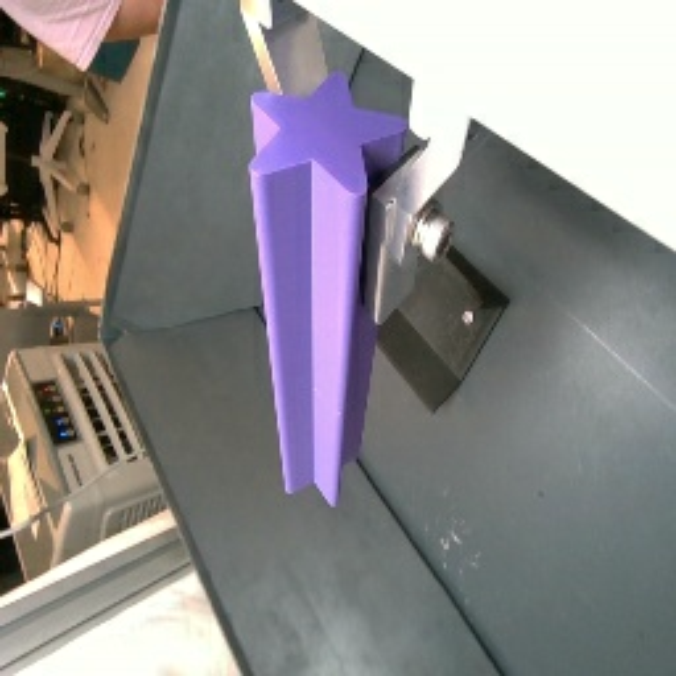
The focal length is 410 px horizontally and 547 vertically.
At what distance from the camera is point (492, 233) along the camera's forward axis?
1.318ft

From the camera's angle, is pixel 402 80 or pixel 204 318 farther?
pixel 204 318

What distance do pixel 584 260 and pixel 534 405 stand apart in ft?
0.350

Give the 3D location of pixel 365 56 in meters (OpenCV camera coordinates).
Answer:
(0.042, -0.249, 0.483)

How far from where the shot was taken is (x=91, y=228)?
2.792 metres

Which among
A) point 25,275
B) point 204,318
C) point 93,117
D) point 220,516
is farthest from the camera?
point 25,275

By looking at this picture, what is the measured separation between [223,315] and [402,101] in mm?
344

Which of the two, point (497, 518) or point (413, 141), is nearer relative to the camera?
point (497, 518)

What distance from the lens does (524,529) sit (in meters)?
0.396

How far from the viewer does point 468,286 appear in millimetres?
357

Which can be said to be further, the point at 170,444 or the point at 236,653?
the point at 170,444

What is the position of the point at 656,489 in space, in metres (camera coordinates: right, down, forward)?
(0.263, 0.092, 0.329)

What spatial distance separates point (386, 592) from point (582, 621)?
0.185 metres

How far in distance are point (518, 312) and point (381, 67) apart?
0.260m

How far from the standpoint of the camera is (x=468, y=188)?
0.415 m

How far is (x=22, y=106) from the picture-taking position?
9.302ft

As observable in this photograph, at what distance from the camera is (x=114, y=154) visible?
2493 millimetres

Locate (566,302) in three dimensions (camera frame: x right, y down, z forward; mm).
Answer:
(210, -24, 364)

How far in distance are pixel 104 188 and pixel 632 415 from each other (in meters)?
2.940

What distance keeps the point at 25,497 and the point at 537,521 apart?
1244 mm

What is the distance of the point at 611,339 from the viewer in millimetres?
344

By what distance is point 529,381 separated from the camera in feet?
1.268

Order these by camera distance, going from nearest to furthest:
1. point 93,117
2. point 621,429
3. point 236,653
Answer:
point 621,429 → point 236,653 → point 93,117
